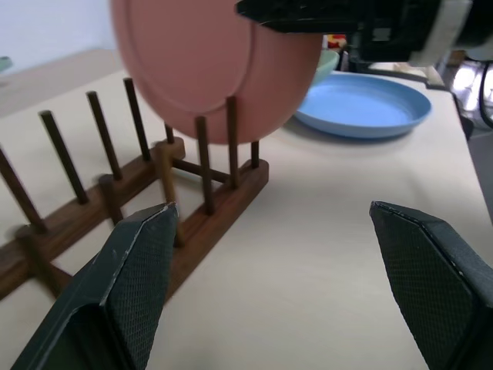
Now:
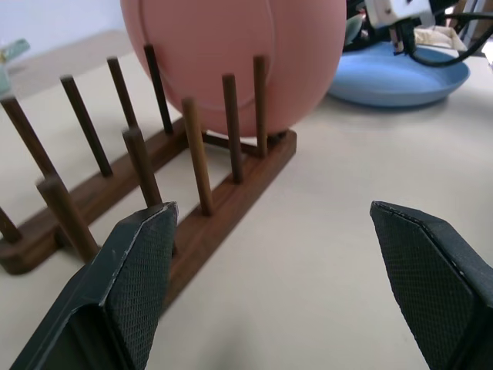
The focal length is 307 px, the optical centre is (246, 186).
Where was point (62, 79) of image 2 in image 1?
[41, 113]
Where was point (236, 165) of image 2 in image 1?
[208, 196]
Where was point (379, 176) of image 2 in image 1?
[344, 207]
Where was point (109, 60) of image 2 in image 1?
[88, 93]
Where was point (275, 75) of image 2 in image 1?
[246, 113]
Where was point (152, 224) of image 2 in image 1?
on the gripper
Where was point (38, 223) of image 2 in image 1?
[11, 251]
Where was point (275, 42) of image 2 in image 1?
[245, 85]
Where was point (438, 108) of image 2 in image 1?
[404, 141]
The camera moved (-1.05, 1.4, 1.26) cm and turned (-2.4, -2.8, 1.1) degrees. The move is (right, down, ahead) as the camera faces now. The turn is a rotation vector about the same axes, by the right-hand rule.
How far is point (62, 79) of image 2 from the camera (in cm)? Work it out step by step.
In image 1: (41, 113)
Lens distortion: small
Corrected for the turn = (41, 113) rotated by (2.4, 2.8, -1.1) degrees = (59, 105)
Shift in y = 105 - 79 = 26 px
Pixels from centre = 105 - 186 = -81 px
Depth = (focal length * move down - pixels from centre * move ahead) / shift = (307 * 1.4 - (-81) * 1.26) / 26 = (429.8 - (-102.06)) / 26 = 531.86 / 26 = 20.5 cm
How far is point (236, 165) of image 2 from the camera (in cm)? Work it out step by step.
In image 1: (208, 196)
Lens distortion: small
Corrected for the turn = (208, 196) rotated by (2.4, 2.8, -1.1) degrees = (223, 184)
Shift in y = 184 - 165 = 19 px
Pixels from centre = 184 - 186 = -2 px
Depth = (focal length * move down - pixels from centre * move ahead) / shift = (307 * 1.4 - (-2) * 1.26) / 19 = (429.8 - (-2.52)) / 19 = 432.32 / 19 = 22.8 cm
